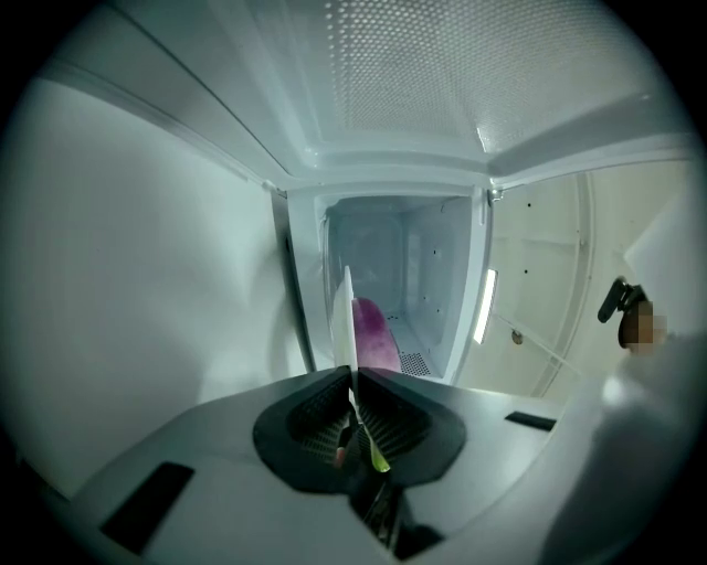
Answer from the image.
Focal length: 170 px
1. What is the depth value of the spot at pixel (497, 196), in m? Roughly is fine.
It's roughly 0.14 metres from the lens.
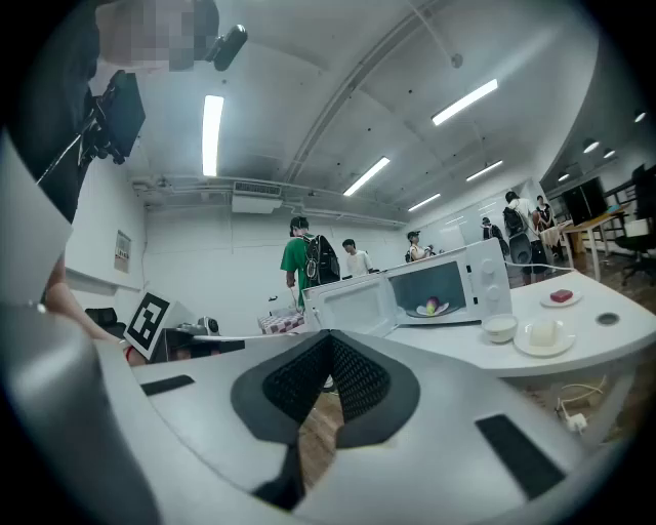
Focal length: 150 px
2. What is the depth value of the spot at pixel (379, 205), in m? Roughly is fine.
It's roughly 5.50 metres from the lens.
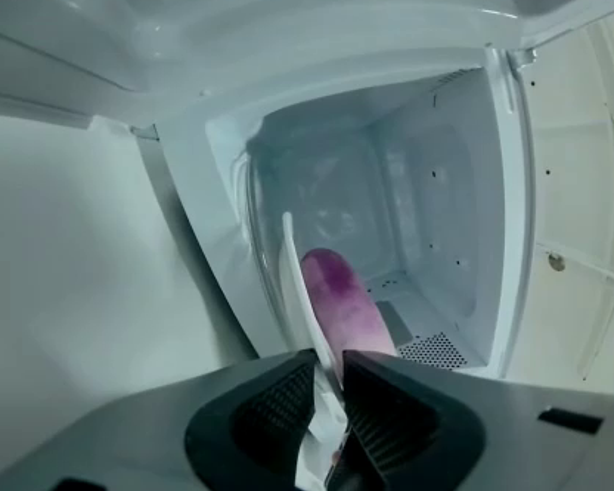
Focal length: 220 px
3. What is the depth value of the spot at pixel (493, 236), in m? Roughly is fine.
It's roughly 0.14 metres from the lens.
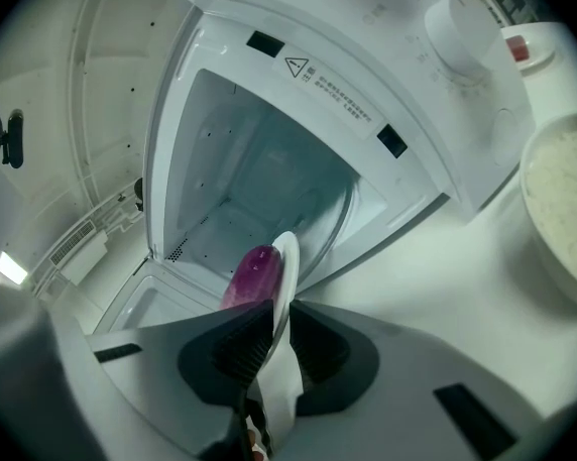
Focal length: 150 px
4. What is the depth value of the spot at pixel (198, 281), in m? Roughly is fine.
It's roughly 0.24 metres from the lens.
